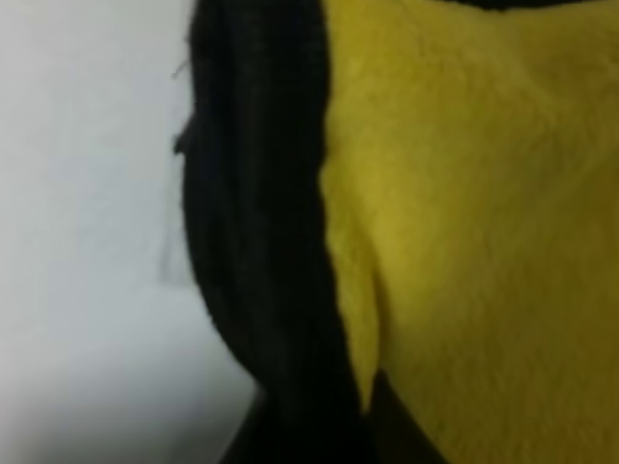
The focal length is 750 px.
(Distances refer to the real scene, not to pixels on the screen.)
distance from pixel (130, 442) to pixel (16, 128): 6.5 cm
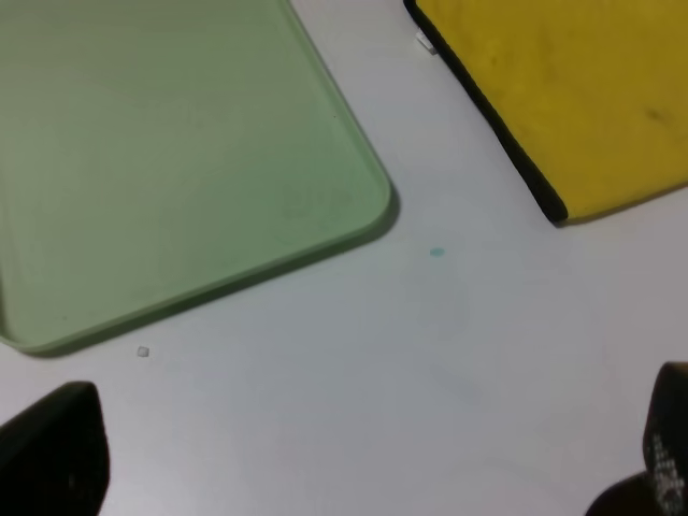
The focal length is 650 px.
distance from pixel (578, 273) to pixel (112, 375): 28.7 cm
